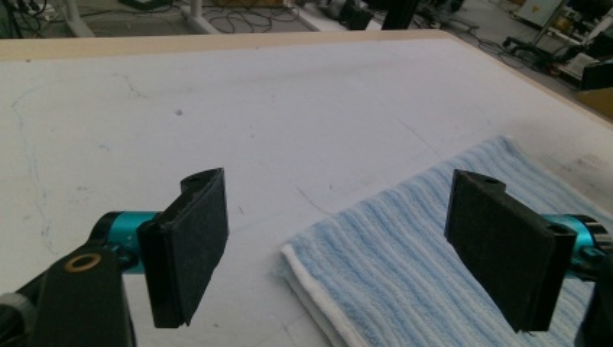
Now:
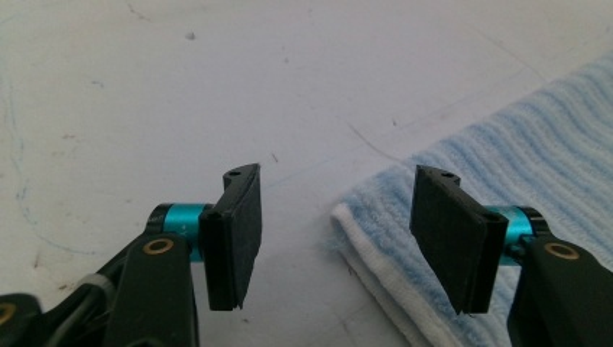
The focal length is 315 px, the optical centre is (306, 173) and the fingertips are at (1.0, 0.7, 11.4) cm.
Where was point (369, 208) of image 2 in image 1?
[307, 247]
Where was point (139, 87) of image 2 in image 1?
[137, 152]
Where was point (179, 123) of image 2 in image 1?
[169, 181]
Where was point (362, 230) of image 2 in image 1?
[301, 263]
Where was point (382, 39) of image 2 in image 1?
[326, 122]
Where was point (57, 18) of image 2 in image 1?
[70, 91]
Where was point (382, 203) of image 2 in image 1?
[316, 244]
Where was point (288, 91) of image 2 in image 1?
[253, 160]
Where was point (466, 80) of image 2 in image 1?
[383, 156]
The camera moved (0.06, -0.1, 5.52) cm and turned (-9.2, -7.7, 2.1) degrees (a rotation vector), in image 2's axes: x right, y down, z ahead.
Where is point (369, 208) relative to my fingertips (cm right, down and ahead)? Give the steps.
Same point in image 1: (307, 247)
Lens distortion: small
With the camera's turn undone = (307, 247) rotated by (9.2, 7.7, -2.1) degrees = (351, 195)
Parallax in x = 351 - 369 = -18 px
Pixels from centre = 351 - 306 = 45 px
Depth = (focal length · move right - pixels from centre · move ahead) / parallax = (315 · 0.06 - 45 · 5.52) / (-18) = (18.9 - 248.4) / (-18) = -229.5 / (-18) = 12.8 cm
Right of the camera = (x - centre x) · depth / focal length = (369 - 306) · 12.8 / 315 = 2.6 cm
Down from the camera = (y - centre y) · depth / focal length = (208 - 173) · 12.8 / 315 = 1.4 cm
Offset = (right, down, depth) - fingertips = (2.6, 1.4, 12.8) - (1.0, 0.7, 11.4) = (1.6, 0.7, 1.4) cm
If I closed now, would that point be between the fingertips? maybe
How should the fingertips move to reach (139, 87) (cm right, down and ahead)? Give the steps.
Same point in image 1: (137, 152)
Lens distortion: small
With the camera's turn undone = (137, 152) rotated by (9.2, 7.7, -2.1) degrees = (184, 108)
Parallax in x = 184 - 139 = 45 px
Pixels from centre = 184 - 306 = -122 px
Depth = (focal length · move right - pixels from centre · move ahead) / parallax = (315 · 0.06 - (-122) · 5.52) / 45 = (18.9 - (-673.44)) / 45 = 692.34 / 45 = 15.4 cm
Right of the camera ≈ -8.3 cm
Down from the camera ≈ -4.3 cm
Offset = (right, down, depth) - fingertips = (-8.3, -4.3, 15.4) - (1.0, 0.7, 11.4) = (-9.3, -5.0, 4.0) cm
If I closed now, would that point be between the fingertips? no
